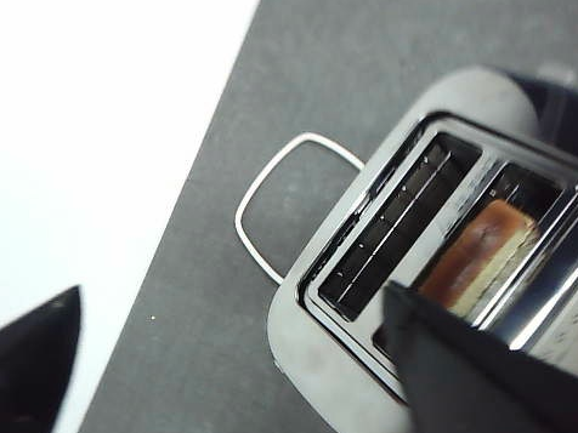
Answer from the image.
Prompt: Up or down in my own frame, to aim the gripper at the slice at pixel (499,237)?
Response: down

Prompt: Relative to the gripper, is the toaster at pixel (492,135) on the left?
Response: no

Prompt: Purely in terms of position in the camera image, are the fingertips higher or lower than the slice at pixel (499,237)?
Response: lower

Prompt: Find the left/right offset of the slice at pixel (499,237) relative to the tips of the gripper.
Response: 0.143 metres right

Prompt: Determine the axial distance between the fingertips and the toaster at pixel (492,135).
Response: 0.234 metres

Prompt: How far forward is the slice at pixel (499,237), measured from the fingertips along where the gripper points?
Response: 0.166 metres

